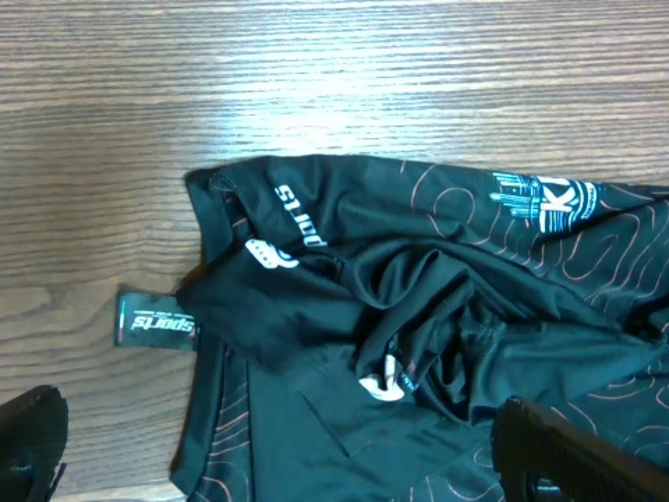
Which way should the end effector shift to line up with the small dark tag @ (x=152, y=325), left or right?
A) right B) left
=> B
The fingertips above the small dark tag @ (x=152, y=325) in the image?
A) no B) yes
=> A
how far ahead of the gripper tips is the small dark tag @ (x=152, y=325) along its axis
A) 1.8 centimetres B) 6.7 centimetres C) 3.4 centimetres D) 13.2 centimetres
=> D
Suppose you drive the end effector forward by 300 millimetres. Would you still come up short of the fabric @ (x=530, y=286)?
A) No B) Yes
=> A
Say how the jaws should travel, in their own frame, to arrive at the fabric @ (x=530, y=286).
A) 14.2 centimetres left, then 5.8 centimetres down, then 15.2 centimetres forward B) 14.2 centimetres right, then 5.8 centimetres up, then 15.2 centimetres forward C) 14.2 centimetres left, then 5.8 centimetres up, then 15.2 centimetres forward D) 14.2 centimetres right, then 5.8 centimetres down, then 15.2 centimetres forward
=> D
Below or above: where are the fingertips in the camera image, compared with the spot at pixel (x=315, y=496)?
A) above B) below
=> A
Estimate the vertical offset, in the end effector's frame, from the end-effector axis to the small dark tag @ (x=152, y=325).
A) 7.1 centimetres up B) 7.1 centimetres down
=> B
